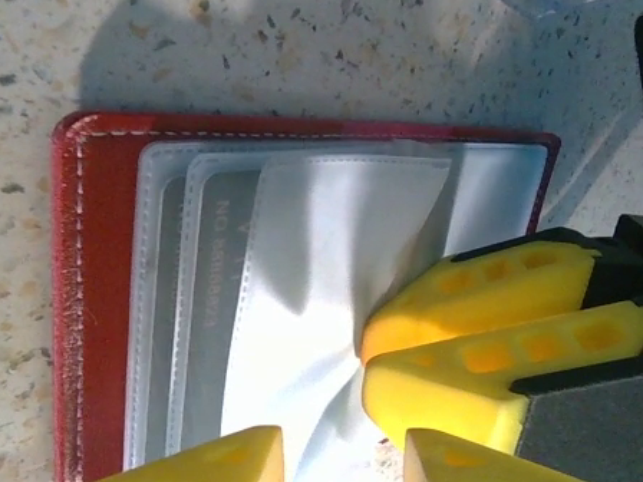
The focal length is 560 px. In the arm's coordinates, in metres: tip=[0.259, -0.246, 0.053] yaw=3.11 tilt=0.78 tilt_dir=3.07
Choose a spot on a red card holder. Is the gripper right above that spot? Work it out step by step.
Red card holder: pixel (98, 148)
Spot straight below the gripper: (219, 354)
Gap right in the picture ≈ -0.015 m
Gap up in the picture ≈ 0.049 m
Picture right, in the arm's axes = (cos(yaw), sin(yaw)) = (cos(3.11), sin(3.11)) = (-1.000, 0.032)
Picture up, in the arm's axes = (-sin(yaw), cos(yaw)) = (-0.032, -1.000)
Move = gap right * picture right + gap up * picture up = -0.015 * (-1.000, 0.032) + 0.049 * (-0.032, -1.000) = (0.013, -0.049) m
Target = tip + move = (0.259, -0.246) + (0.013, -0.049) = (0.272, -0.295) m
Distance to move = sqrt(0.013^2 + (-0.049)^2) = 0.051 m
Lined up (within 0.02 m)? 0.051 >= 0.02, so no
